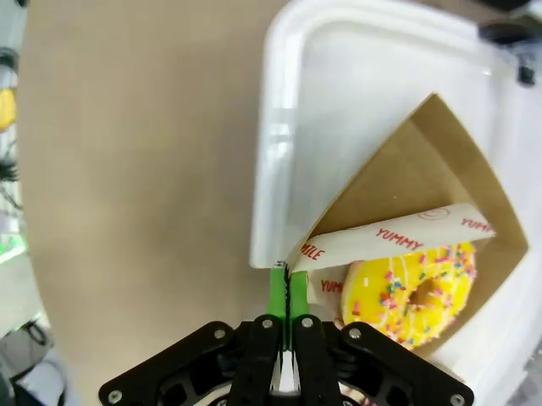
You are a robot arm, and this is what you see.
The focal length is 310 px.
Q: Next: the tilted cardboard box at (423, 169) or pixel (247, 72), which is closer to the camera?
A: tilted cardboard box at (423, 169)
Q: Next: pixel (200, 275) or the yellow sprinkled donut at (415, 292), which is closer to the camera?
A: yellow sprinkled donut at (415, 292)
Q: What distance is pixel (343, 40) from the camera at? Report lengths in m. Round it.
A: 0.17
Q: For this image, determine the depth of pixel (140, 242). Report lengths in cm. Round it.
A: 24
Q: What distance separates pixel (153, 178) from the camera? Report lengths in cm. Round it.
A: 22
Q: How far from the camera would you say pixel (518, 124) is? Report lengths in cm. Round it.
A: 17
